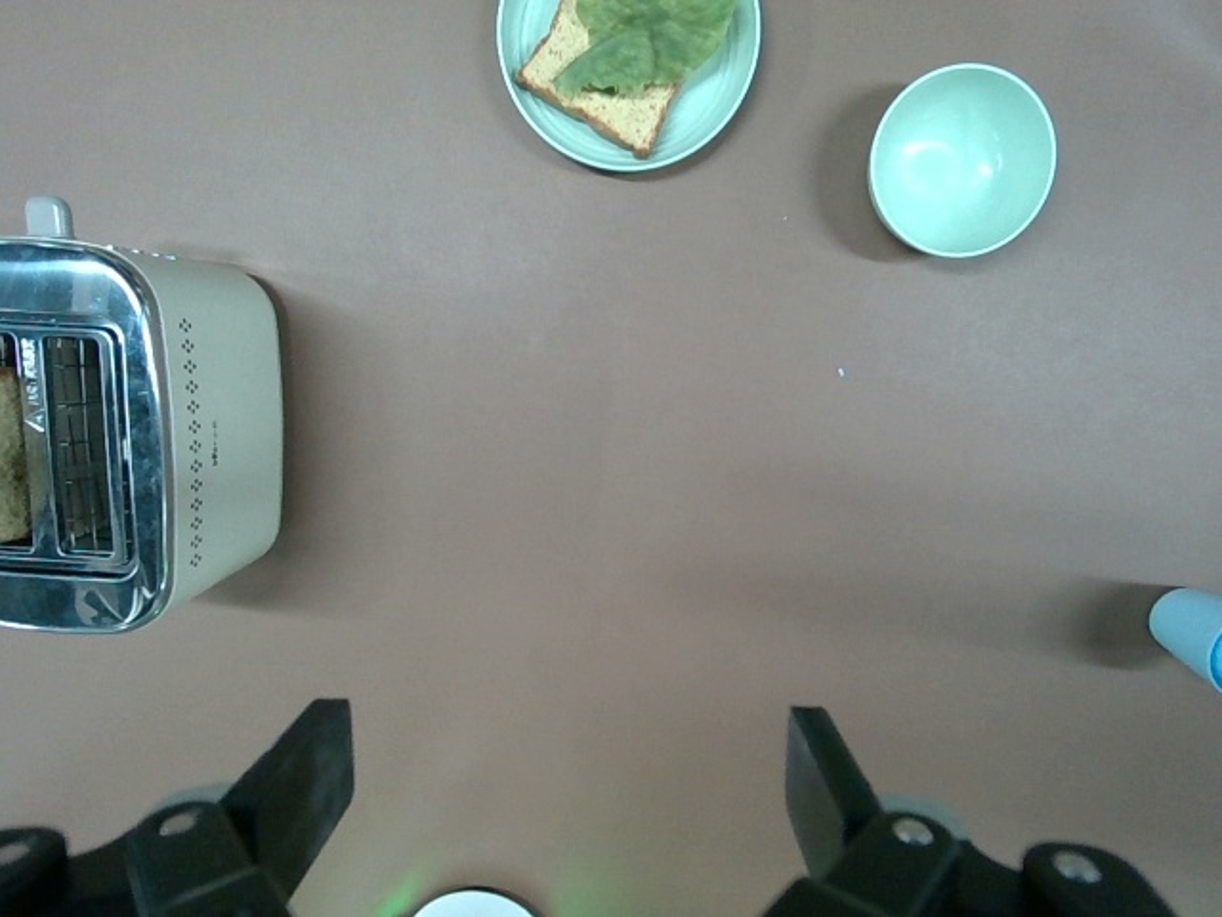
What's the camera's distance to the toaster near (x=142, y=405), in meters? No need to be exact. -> 0.45 meters
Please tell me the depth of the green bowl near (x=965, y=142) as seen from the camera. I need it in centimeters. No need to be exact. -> 57 centimeters
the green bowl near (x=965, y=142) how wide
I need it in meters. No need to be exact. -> 0.13 meters
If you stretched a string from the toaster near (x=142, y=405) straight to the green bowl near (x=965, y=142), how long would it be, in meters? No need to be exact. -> 0.61 meters
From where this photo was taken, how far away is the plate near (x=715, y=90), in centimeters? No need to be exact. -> 58 centimeters
